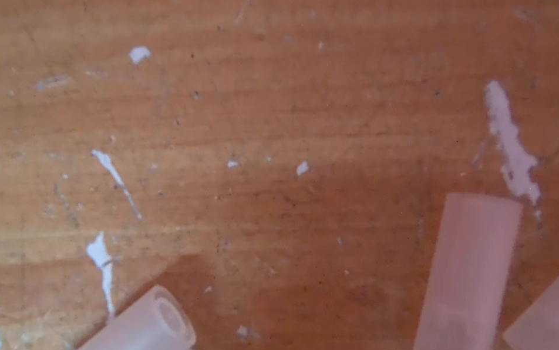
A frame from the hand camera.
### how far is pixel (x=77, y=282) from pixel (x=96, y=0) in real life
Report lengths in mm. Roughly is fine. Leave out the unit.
64

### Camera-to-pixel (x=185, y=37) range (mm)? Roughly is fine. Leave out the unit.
99

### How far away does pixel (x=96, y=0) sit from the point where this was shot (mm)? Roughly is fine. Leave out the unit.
100

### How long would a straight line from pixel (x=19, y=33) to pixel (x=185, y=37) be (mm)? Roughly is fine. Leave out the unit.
41

